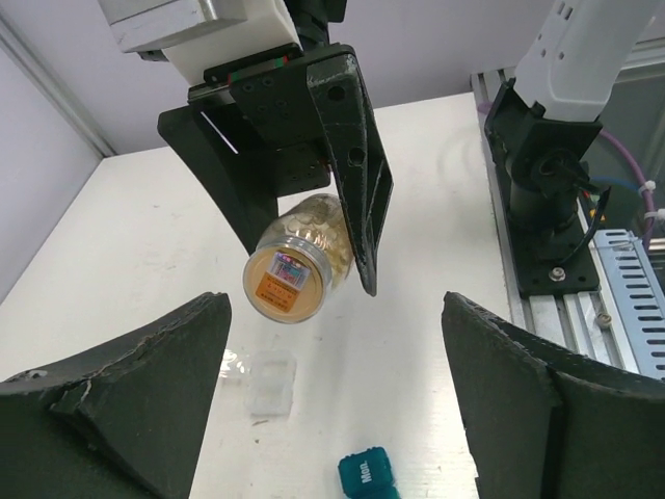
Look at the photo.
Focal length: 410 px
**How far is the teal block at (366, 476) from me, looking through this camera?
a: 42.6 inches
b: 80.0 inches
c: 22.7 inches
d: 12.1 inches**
d: 12.1 inches

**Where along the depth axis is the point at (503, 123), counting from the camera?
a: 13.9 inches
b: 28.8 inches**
a: 13.9 inches

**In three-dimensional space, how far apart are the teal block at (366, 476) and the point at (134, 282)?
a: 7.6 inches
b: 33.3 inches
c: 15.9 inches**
c: 15.9 inches

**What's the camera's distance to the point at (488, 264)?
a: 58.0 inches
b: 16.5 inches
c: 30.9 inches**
b: 16.5 inches

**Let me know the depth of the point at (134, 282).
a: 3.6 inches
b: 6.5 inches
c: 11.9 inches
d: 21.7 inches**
d: 21.7 inches

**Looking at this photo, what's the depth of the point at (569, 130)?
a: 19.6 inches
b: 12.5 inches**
b: 12.5 inches

